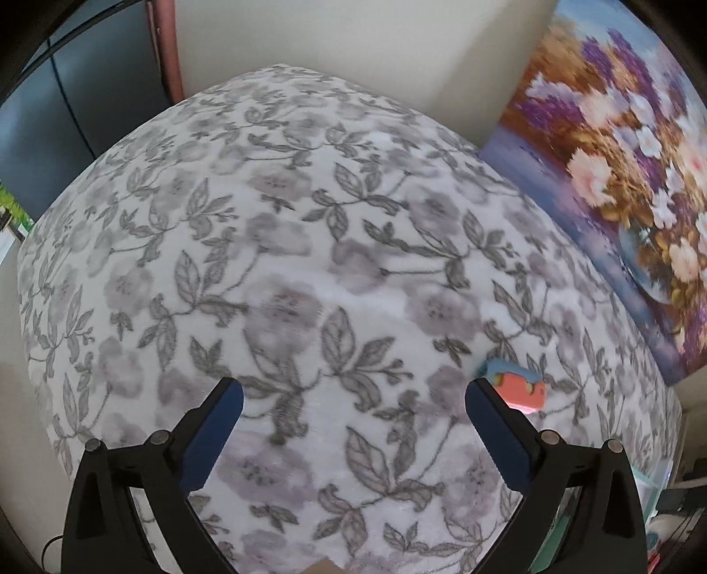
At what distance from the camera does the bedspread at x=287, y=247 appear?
23.2 centimeters

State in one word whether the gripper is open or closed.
open

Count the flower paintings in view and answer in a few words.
one painting

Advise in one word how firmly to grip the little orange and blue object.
gently

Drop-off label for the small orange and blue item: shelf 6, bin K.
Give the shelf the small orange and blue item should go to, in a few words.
shelf 6

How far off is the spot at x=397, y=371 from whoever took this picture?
20.3 centimeters

